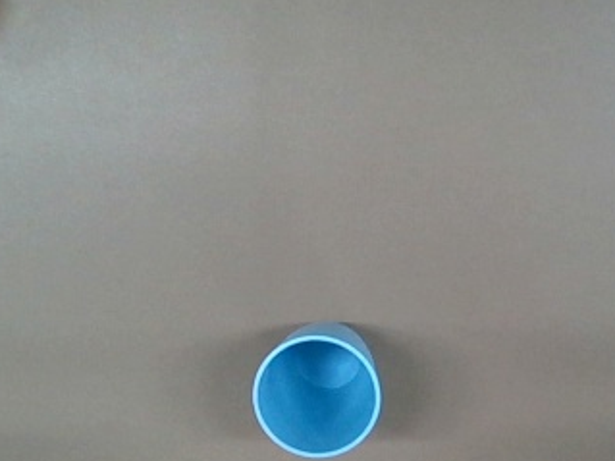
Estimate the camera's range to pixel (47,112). 0.564 m
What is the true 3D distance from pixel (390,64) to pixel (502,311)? 0.194 m
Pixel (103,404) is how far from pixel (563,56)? 0.425 m
